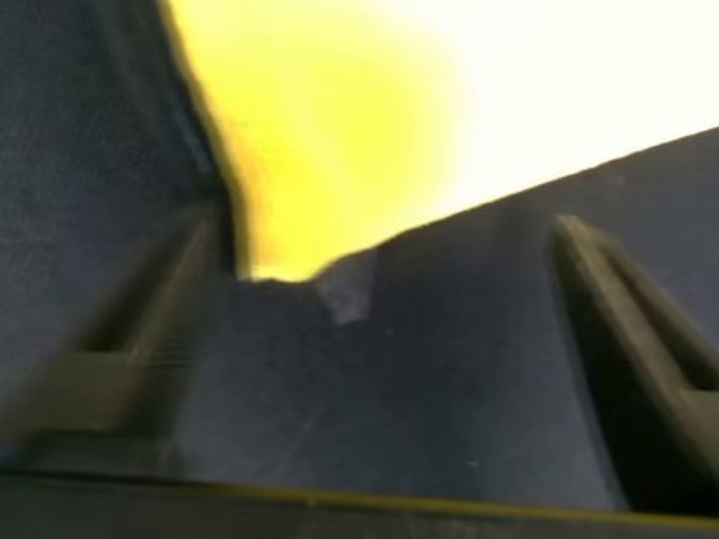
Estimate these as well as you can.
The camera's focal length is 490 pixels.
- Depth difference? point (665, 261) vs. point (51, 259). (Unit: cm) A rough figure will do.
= 9
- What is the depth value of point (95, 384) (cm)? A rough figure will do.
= 7
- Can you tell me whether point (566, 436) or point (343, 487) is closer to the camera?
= point (343, 487)
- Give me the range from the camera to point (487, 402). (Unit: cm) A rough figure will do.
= 19
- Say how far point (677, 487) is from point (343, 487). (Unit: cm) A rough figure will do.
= 12
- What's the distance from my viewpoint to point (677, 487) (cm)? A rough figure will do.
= 8
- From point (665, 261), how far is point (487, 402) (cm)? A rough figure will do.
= 9
